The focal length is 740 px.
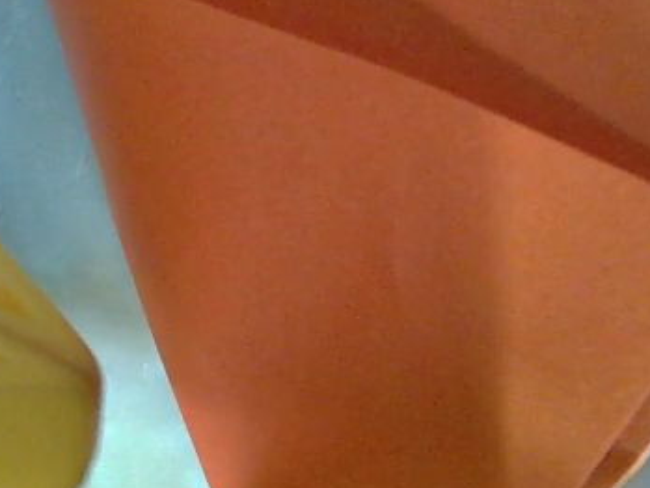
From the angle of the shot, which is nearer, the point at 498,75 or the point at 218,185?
the point at 498,75

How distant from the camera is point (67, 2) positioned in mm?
96

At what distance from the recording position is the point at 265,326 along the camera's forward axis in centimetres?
8.2

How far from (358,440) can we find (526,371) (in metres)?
0.021

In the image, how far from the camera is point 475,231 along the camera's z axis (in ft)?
0.212

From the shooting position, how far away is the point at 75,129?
100 millimetres

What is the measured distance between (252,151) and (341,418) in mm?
30

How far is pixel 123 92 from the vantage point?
9.2 centimetres

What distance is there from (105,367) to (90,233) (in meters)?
0.020

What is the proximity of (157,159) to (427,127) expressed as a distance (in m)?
0.038

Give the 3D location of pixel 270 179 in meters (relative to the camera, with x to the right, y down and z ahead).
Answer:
(-0.006, -0.007, 0.078)

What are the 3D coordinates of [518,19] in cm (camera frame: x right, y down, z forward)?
(1.5, -1.8, 6.1)

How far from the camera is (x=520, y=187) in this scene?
6.2 centimetres

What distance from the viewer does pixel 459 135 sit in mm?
65

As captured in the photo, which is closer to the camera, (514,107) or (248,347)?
(514,107)

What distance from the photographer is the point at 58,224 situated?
107 mm

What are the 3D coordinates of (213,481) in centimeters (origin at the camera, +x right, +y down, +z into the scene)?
(-1.4, 3.1, 9.2)

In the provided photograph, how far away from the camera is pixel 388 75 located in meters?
0.068

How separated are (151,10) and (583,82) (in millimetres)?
51

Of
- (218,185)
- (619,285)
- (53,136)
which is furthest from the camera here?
(53,136)

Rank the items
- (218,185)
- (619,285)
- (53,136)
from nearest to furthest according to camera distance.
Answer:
1. (619,285)
2. (218,185)
3. (53,136)
